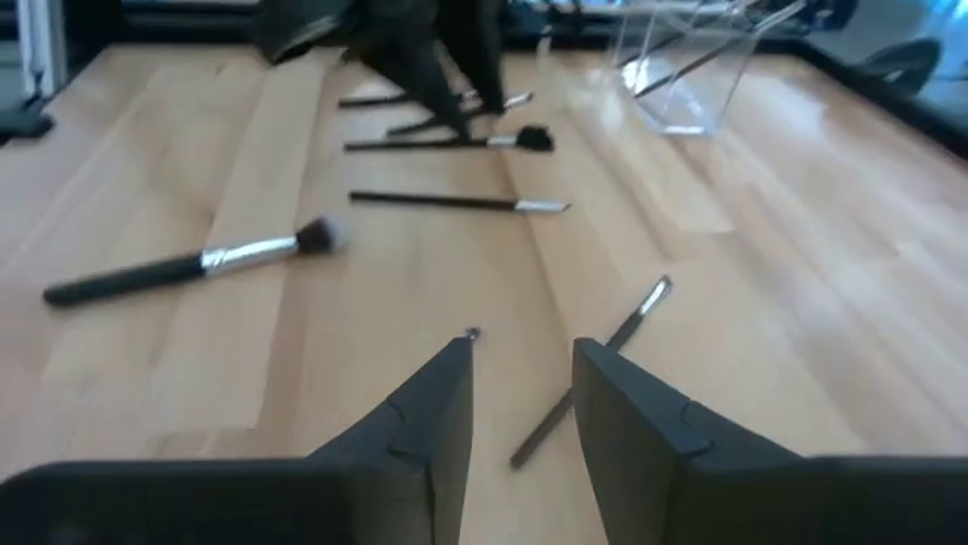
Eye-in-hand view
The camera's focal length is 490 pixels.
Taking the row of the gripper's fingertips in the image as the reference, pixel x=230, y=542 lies below it.
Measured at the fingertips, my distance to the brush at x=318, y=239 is 0.187 meters.
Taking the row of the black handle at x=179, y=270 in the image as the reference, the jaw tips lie below it.
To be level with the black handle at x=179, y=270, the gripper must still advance 0.131 meters.
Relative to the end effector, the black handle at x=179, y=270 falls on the left.
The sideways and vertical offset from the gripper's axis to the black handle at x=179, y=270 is 0.159 meters to the left and 0.026 meters down.
